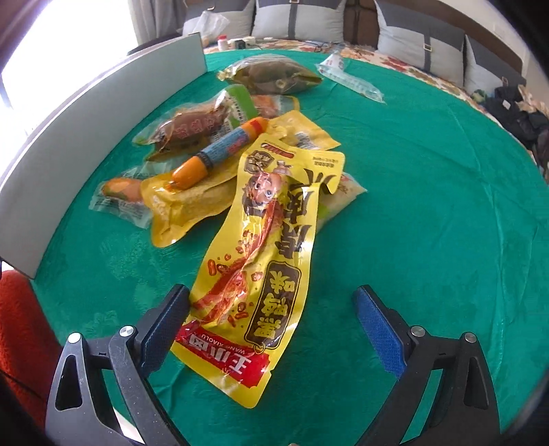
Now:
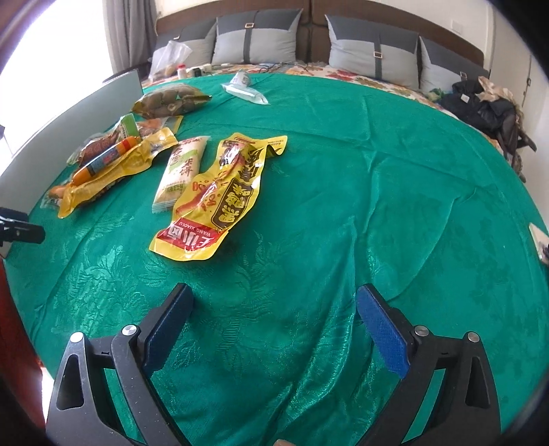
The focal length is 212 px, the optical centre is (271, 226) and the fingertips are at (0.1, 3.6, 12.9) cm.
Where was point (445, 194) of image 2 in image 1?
[526, 231]
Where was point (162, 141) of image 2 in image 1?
[305, 131]
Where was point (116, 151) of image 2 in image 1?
[245, 137]
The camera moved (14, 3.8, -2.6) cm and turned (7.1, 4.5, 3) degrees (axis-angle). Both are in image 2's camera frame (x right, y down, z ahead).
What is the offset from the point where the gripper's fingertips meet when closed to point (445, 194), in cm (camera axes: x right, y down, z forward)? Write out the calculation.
Same point in image 1: (526, 231)
Lens distortion: significant, but it mostly cancels in the depth
Without the rotation = (526, 231) rotated by (-7.1, -4.5, -3) degrees = (491, 244)
Disparity in y = 244 - 194 = 50 px
Pixels from centre = 244 - 226 = 18 px
Depth = (focal length * move down - pixels from centre * move ahead) / disparity = (212 * 3.8 - 18 * (-2.6)) / 50 = (805.6 - (-46.8)) / 50 = 852.4 / 50 = 17.0 cm
Right of the camera: about 18.8 cm
Down from the camera: about -3.5 cm
Offset = (right, down, depth) - fingertips = (18.8, -3.5, 17.0) - (0.1, 3.6, 12.9) = (18.7, -7.1, 4.1) cm
Between the fingers? no
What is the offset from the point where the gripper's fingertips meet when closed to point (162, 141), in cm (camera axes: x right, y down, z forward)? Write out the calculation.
Same point in image 1: (305, 131)
Lens distortion: too large to triangulate
Depth: about 21.0 cm
Right of the camera: about -12.8 cm
Down from the camera: about -10.0 cm
Offset = (right, down, depth) - fingertips = (-12.8, -10.0, 21.0) - (0.1, 3.6, 12.9) = (-12.9, -13.6, 8.1) cm
Between the fingers? no
